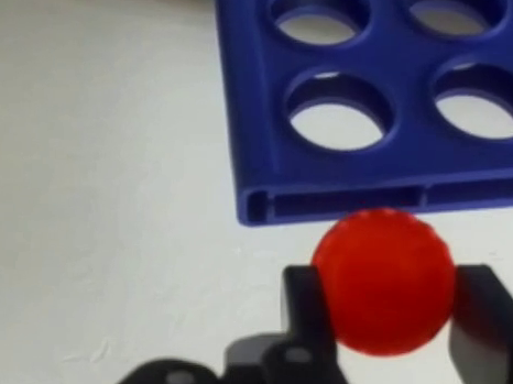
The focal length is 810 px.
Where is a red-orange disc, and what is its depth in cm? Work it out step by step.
Position in the image: (381, 260)
Opposite edges: (366, 210), (410, 350)
Apparent span = sqrt((410 - 366)**2 + (350 - 210)**2) = 147 px
True span ~ 3.0 cm
Depth = focal length * true span / apparent span = 810 * 3.0 / 147 = 16.5 cm
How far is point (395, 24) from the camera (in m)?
0.200
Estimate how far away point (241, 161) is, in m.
0.178
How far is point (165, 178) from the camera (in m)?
0.389
